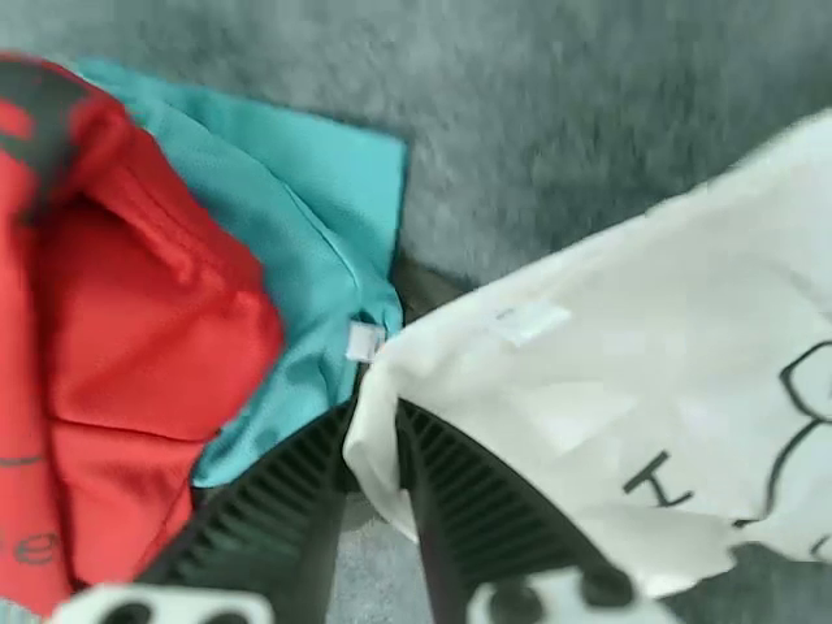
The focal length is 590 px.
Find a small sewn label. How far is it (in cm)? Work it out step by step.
Location: (365, 341)
Edge pixels: (362, 362), (369, 325)
Size in pixels = √((369 − 362)² + (362 − 325)²) = 38 px
True size ≈ 1.4 cm
Distance = focal length × true size / size in pixels = 590 × 1.4 / 38 = 21.7 cm
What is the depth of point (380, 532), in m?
0.258
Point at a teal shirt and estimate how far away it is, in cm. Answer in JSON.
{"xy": [304, 187], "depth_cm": 22.8}
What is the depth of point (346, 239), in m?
0.227
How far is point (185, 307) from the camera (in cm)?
17.0
